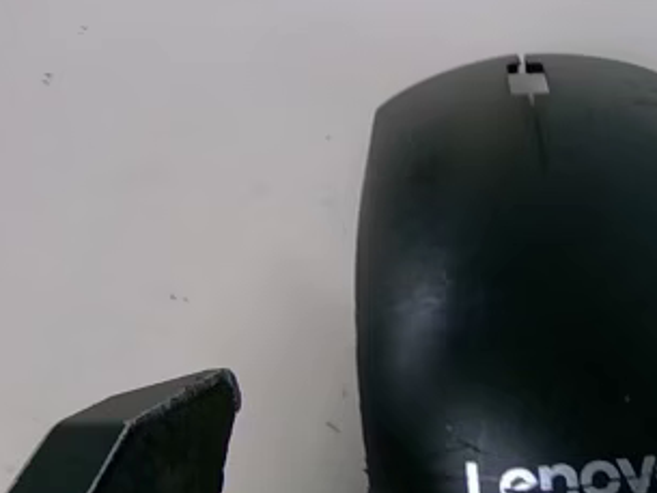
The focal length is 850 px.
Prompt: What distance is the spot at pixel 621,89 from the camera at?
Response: 13.0 cm

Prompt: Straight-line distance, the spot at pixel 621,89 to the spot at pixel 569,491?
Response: 6.9 cm

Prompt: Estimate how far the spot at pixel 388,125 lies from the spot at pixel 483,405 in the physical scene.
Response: 5.9 cm

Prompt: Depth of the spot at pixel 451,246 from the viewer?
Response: 11.2 cm

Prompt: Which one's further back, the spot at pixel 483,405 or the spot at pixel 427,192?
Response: the spot at pixel 427,192

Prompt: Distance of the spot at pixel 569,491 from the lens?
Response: 8.8 cm

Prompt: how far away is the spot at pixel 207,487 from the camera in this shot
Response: 9.2 cm

